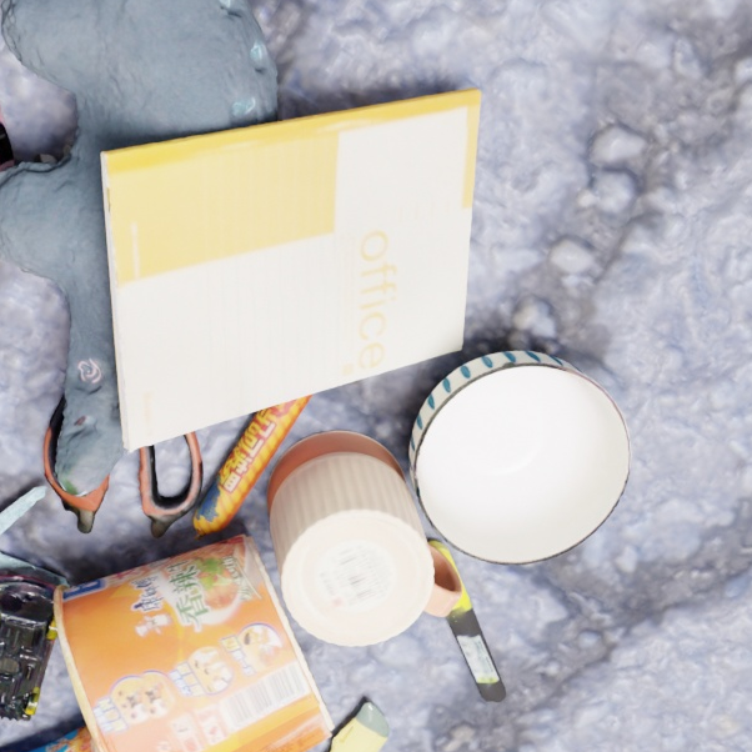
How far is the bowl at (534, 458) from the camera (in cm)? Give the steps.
Edge pixels: (409, 457), (630, 457)
Real size ≈ 12.1 cm
Size in the image = 630 - 409 = 221 px
Focal length ≈ 1150 px
Depth = focal length · real size / size in the image = 1150 · 12.1 / 221 = 63.0 cm
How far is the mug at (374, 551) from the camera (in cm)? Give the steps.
Edge pixels: (294, 444), (395, 637)
Real size ≈ 11.9 cm
Size in the image = √((395 - 294)² + (637 - 444)²) = 218 px
Depth = focal length · real size / size in the image = 1150 · 11.9 / 218 = 62.8 cm
